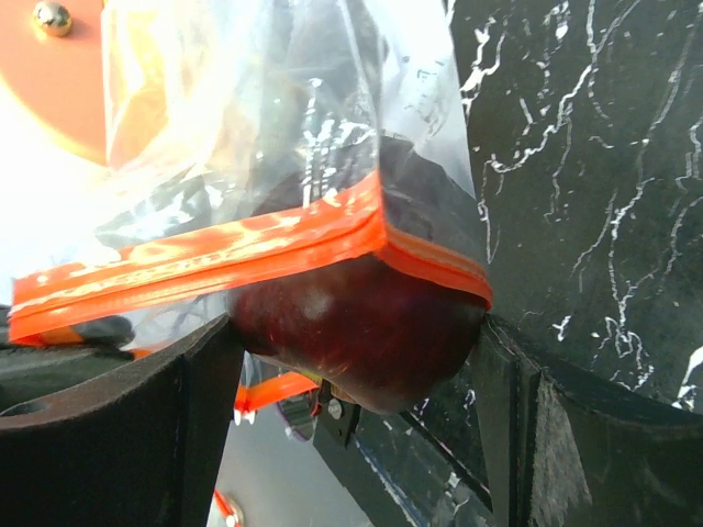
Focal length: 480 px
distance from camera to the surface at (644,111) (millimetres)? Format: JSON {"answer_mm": 218}
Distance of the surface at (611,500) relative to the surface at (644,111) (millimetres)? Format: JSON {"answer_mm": 216}
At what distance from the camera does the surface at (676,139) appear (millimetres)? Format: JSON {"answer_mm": 207}
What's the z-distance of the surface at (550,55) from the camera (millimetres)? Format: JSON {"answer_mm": 256}
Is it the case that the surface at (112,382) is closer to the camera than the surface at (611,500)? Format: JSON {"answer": false}
